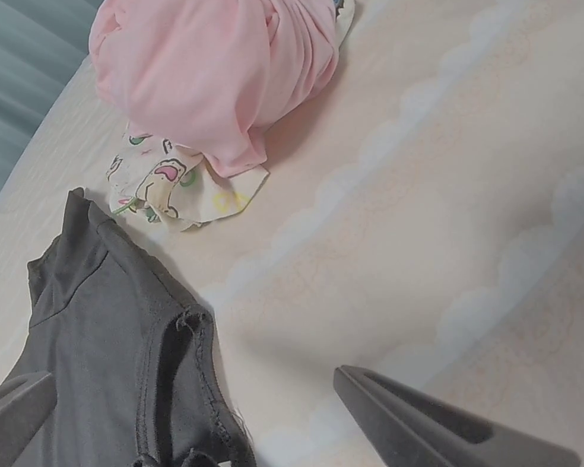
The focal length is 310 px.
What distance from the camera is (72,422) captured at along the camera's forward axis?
0.554 feet

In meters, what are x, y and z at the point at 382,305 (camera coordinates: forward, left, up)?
(0.120, -0.035, -0.027)

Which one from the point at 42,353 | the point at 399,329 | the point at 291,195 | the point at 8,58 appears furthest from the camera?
the point at 8,58

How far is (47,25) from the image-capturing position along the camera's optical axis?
2.805 ft

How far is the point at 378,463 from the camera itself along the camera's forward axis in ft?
0.320

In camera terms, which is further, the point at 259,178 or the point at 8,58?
the point at 8,58

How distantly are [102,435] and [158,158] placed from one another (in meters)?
0.188

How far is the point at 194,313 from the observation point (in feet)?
0.471

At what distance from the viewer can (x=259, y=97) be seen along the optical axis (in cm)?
12.3

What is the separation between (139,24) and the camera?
111mm

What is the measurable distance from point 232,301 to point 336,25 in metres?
0.173

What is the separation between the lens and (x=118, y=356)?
16.8 cm

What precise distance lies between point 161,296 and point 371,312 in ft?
0.331

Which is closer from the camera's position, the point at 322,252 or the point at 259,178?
the point at 322,252

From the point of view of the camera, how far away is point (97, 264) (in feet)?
0.732

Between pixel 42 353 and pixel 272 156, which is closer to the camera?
pixel 272 156

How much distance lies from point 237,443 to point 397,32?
0.226 meters

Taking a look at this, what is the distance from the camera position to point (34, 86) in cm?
98.2

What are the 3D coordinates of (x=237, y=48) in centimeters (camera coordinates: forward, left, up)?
(11.1, 1.8, 7.4)

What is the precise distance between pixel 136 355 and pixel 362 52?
8.68 inches

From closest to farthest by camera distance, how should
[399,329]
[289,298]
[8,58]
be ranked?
[399,329] < [289,298] < [8,58]

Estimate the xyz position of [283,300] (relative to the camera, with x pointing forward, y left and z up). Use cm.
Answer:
(14.0, 0.3, -3.0)
